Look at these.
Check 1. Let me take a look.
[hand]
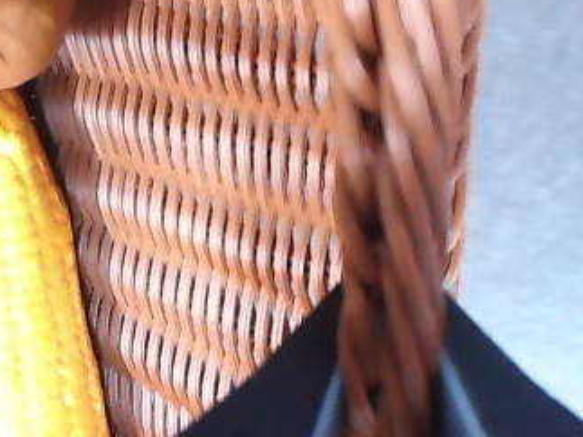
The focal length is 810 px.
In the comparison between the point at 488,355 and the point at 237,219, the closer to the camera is the point at 488,355.
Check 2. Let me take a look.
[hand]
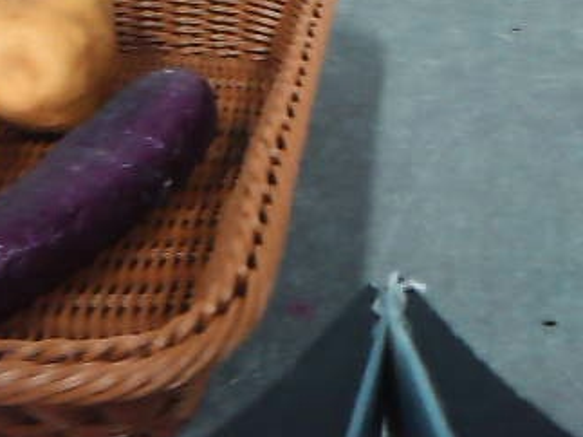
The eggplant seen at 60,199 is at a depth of 282 millimetres.
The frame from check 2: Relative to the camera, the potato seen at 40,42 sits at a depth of 340 millimetres.
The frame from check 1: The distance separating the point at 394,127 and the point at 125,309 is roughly 153 millimetres.
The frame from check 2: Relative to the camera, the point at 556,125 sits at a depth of 386 millimetres.
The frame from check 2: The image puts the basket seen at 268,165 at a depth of 260 millimetres.
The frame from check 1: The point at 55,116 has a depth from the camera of 234 millimetres.
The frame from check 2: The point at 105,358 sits 205 millimetres from the camera.
